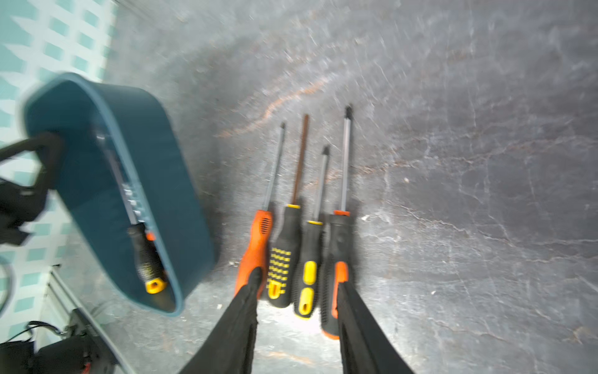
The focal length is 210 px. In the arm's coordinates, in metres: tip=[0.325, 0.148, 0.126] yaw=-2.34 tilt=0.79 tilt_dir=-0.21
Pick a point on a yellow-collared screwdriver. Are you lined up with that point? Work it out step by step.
Yellow-collared screwdriver: at (310, 255)
Where the gripper would land if lowered straight down: (348, 266)
Error right in the image ≈ -0.037 m
Error up in the image ≈ 0.005 m
Image right, in the arm's axes = (cos(yaw), sin(yaw)) = (cos(-2.34), sin(-2.34)) = (-0.696, -0.718)
Image up, in the arm's axes = (-sin(yaw), cos(yaw)) = (0.718, -0.696)
Move = error right × image right + error up × image up = -0.037 × (-0.696, -0.718) + 0.005 × (0.718, -0.696) = (0.029, 0.023) m
Target = tip + move = (0.325, 0.148) + (0.029, 0.023) = (0.354, 0.171) m
Length of the move = √(0.029² + 0.023²) = 0.037 m
Lined up (within 0.02 m)? 0.037 ≥ 0.02, so no
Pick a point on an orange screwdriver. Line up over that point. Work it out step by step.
Orange screwdriver: at (252, 264)
Where the gripper would land if lowered straight down: (348, 266)
Error right in the image ≈ -0.101 m
Error up in the image ≈ -0.008 m
Image right, in the arm's axes = (cos(yaw), sin(yaw)) = (cos(-2.34), sin(-2.34)) = (-0.696, -0.718)
Image up, in the arm's axes = (-sin(yaw), cos(yaw)) = (0.718, -0.696)
Move = error right × image right + error up × image up = -0.101 × (-0.696, -0.718) + (-0.008) × (0.718, -0.696) = (0.065, 0.078) m
Target = tip + move = (0.325, 0.148) + (0.065, 0.078) = (0.390, 0.226) m
Length of the move = √(0.065² + 0.078²) = 0.102 m
Already lined up (within 0.02 m)? 0.102 ≥ 0.02, so no
